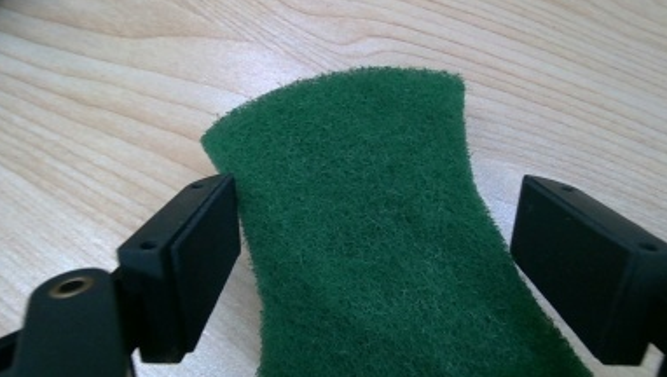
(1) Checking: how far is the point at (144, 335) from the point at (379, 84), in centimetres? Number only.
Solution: 8.0
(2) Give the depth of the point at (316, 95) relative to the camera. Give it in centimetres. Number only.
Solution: 10.3
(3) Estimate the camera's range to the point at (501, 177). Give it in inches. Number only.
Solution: 4.9
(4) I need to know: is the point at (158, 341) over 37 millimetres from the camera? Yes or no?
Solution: yes
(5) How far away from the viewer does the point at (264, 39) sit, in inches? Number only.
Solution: 5.8
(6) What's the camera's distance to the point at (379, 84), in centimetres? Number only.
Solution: 10.4
